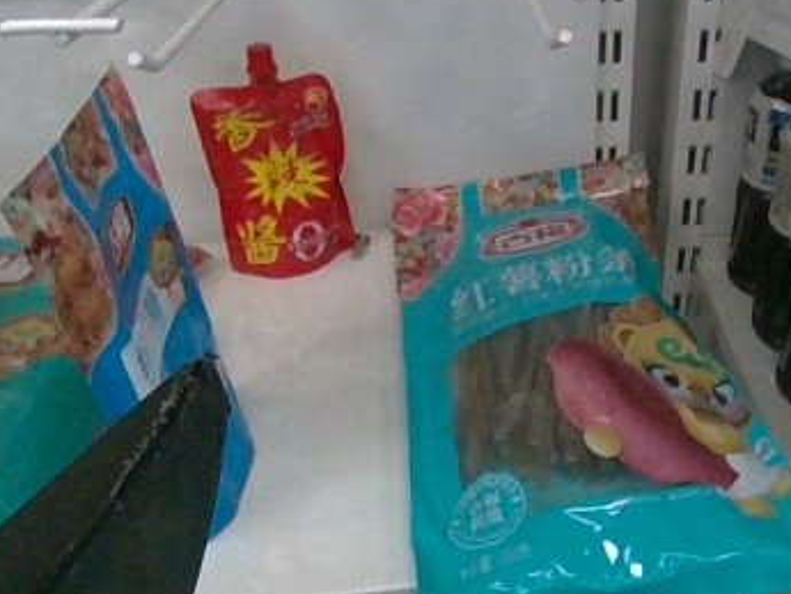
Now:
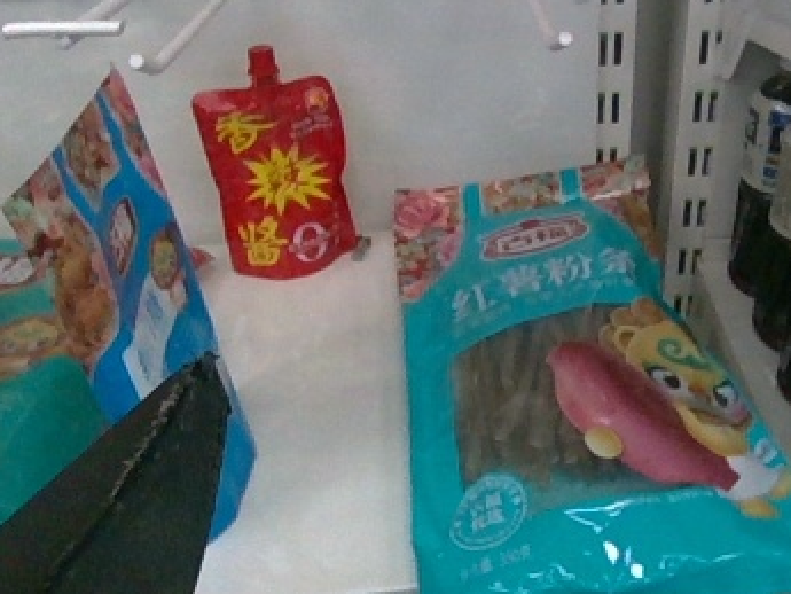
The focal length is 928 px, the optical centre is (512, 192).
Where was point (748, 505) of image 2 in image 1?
[747, 504]
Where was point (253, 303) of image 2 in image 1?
[251, 302]
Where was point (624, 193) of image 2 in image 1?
[623, 192]
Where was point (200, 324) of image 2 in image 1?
[199, 323]
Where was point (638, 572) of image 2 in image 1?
[638, 571]
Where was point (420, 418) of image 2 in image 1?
[419, 417]
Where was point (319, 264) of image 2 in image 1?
[318, 263]
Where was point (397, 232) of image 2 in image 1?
[396, 231]
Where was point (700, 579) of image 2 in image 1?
[699, 577]
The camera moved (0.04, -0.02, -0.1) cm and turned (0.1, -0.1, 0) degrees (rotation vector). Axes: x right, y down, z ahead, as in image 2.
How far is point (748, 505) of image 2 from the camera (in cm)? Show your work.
Match in image 1: (747, 504)
Lens distortion: small
Without the rotation = (747, 504) rotated by (-0.1, 0.1, 0) degrees = (749, 506)
Shift in x = 749 − 748 = 1 px, too small to triangulate
Depth by eye ≈ 45.8 cm
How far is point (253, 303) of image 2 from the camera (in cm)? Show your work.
Match in image 1: (251, 302)
Lens distortion: small
Without the rotation = (251, 302) rotated by (-0.1, 0.1, 0) degrees = (253, 304)
Shift in y = 304 − 303 = 1 px, too small to triangulate
Depth by eye ≈ 67.4 cm
